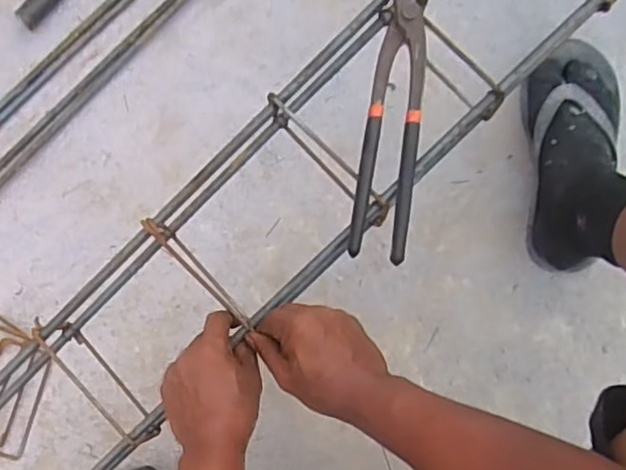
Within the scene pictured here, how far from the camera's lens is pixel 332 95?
806 mm

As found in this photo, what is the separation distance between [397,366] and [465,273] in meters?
0.14

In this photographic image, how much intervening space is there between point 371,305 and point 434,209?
13.6 cm

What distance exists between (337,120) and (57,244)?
392mm

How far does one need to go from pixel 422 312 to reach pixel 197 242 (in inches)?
11.41

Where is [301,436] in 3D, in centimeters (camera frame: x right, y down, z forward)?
(-1.6, 25.8, 74.1)

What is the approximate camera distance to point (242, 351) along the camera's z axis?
0.50 metres

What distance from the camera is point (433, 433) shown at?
38.7cm

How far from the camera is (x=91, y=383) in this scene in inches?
29.03

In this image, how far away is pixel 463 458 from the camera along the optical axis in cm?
36.7

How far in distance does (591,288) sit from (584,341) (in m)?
0.06

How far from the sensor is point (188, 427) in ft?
1.45

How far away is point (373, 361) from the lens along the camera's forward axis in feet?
1.56

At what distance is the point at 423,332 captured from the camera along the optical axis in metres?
0.74

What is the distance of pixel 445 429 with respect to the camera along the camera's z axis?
1.266ft

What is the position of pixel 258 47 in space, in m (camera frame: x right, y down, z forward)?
(-0.073, -0.224, 0.812)

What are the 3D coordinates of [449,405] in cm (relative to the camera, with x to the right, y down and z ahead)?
(9.5, 12.2, 42.4)

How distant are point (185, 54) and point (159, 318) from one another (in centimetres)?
33.4
